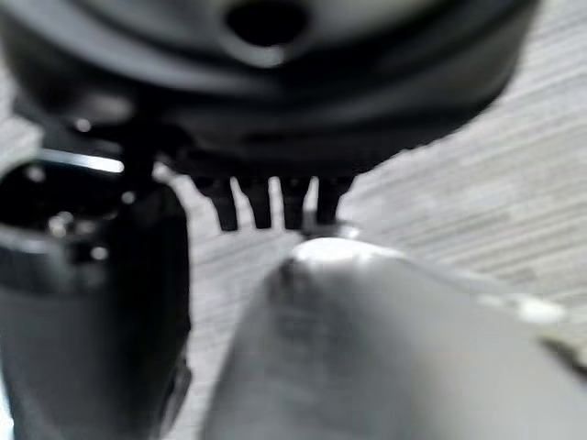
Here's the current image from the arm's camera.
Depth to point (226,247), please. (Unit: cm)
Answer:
It's roughly 72.9 cm from the lens.
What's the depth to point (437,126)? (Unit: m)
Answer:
I'd estimate 0.060 m.
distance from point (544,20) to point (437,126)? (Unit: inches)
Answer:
Roughly 28.6 in in a straight line.
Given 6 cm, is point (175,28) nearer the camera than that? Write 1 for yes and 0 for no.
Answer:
1
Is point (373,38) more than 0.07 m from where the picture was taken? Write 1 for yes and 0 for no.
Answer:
0
